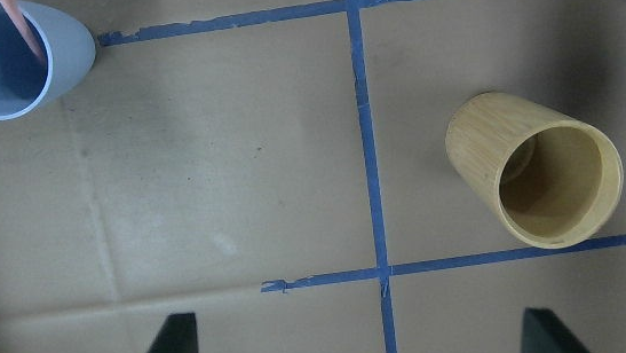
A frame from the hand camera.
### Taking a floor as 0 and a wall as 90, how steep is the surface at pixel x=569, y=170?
85 deg

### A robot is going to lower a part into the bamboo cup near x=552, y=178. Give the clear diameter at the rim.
0.076 metres

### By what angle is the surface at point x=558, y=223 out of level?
88 deg

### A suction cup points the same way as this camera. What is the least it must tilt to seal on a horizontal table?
18 deg

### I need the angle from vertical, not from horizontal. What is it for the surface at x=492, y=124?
1 deg

